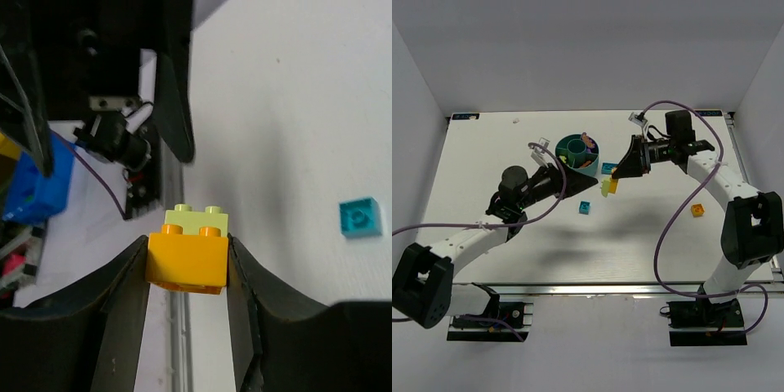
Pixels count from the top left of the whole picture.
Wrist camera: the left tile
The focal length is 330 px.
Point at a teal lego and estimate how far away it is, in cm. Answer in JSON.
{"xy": [359, 218], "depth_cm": 31.6}
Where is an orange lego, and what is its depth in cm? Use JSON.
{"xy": [186, 262], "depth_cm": 12.7}
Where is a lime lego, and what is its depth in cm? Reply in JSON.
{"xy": [196, 216], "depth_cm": 16.3}
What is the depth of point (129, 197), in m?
0.635
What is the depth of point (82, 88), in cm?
22.5
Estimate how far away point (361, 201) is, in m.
0.313
